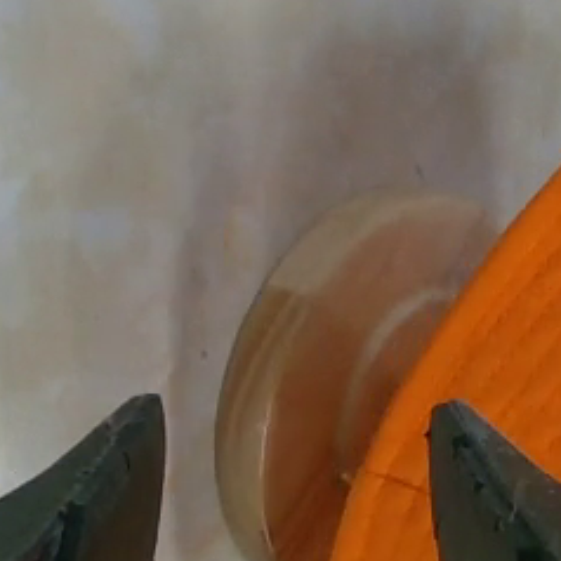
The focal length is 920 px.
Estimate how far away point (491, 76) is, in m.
0.354
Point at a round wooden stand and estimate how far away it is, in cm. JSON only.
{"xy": [328, 387], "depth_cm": 29.2}
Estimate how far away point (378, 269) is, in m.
0.296
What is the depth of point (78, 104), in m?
0.233
